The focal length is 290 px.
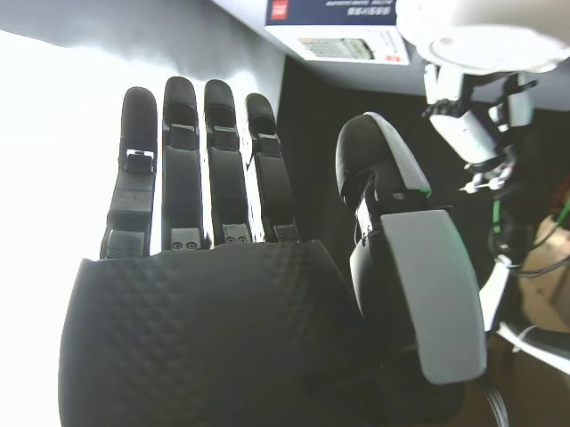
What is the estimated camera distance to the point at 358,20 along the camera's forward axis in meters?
0.35

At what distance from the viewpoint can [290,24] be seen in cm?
39.3
